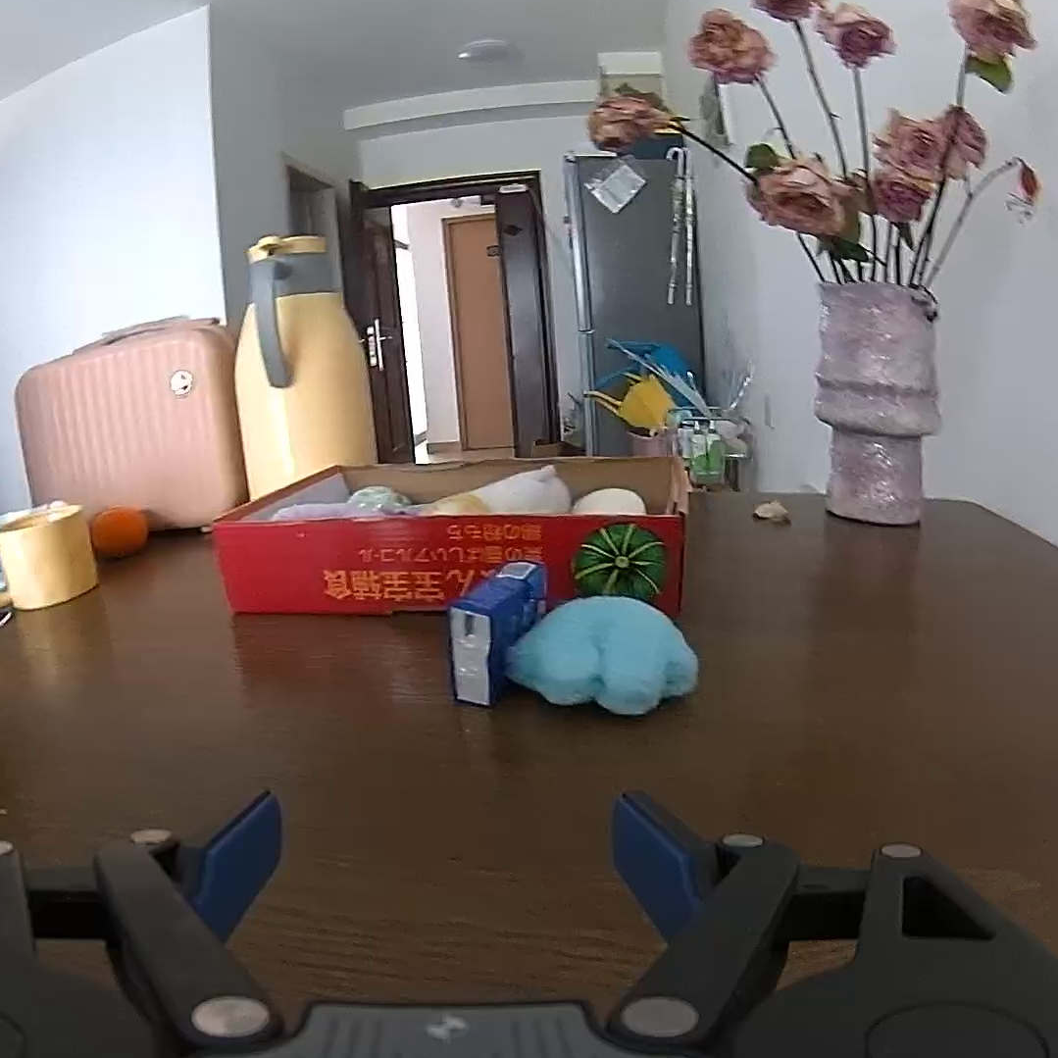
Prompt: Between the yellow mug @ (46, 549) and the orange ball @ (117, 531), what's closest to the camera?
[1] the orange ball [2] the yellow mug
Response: 2

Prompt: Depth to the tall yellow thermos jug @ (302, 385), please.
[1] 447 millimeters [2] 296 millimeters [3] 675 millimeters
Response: 3

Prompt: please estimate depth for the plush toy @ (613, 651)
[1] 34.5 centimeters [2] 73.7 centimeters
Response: 1

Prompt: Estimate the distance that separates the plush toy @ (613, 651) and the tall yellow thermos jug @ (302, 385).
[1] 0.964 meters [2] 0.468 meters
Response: 2

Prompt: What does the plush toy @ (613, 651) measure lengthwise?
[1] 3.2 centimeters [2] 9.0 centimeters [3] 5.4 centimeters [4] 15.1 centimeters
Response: 2

